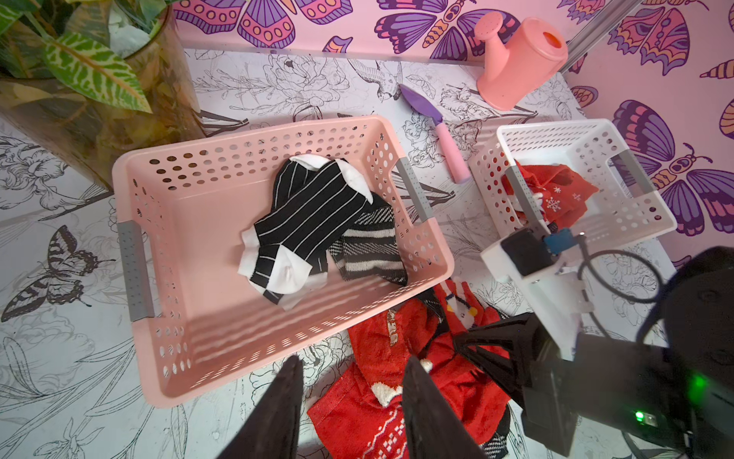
[request] Seen through the front of a slide of this image, which side holds the pink basket seen at 192,190, right or left?
[reply] left
[request] Which way must the camera pan, right or left, for the pink basket seen at 192,190 to leave the frame without ever passing the middle?
[reply] right
